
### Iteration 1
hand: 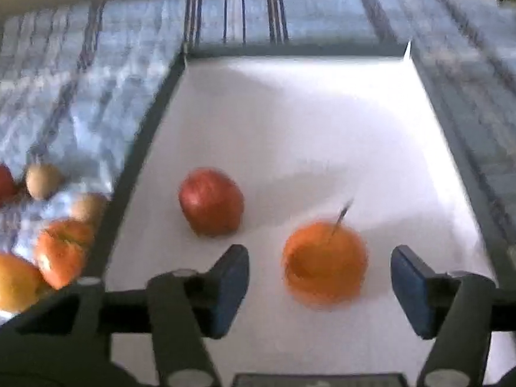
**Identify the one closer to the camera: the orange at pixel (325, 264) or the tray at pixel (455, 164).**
Closer: the orange


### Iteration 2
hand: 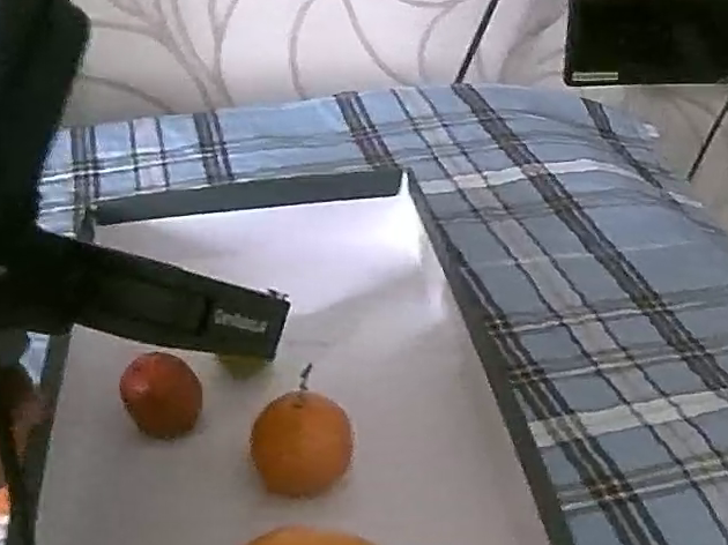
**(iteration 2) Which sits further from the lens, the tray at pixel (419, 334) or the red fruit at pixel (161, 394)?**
The tray lies farther out.

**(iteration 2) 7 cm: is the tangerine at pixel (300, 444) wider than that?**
no

